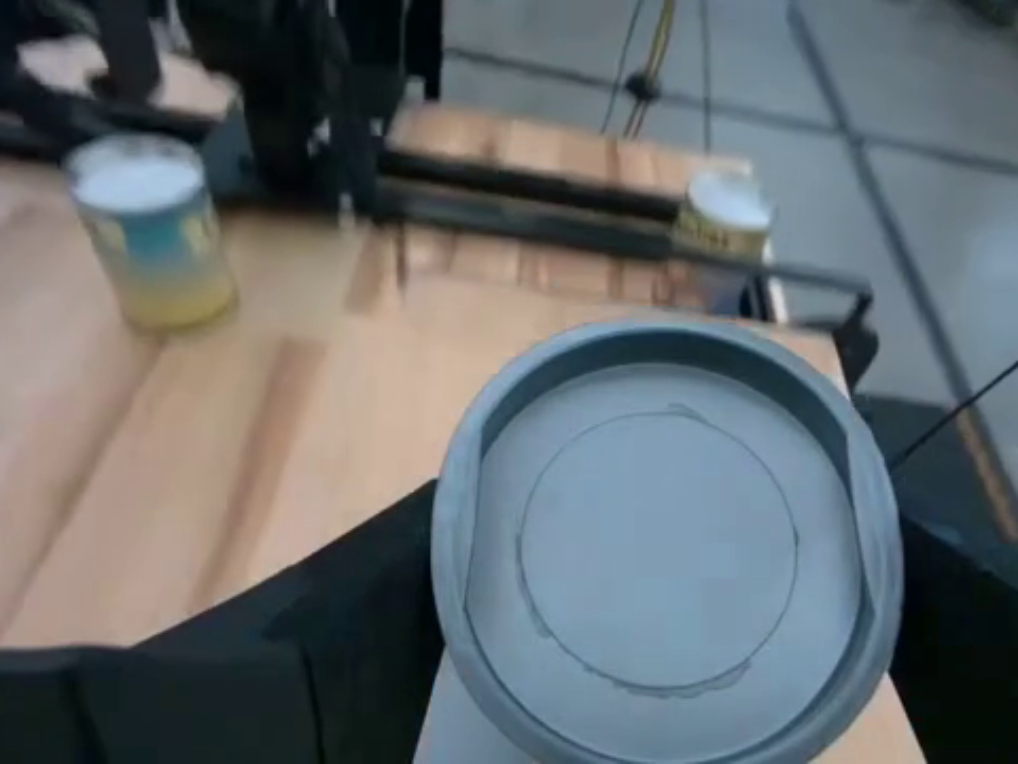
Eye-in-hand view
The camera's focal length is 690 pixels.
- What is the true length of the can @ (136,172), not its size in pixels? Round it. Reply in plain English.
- Estimated 4 inches.
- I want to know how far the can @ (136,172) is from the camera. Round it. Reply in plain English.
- About 15 inches from the camera.
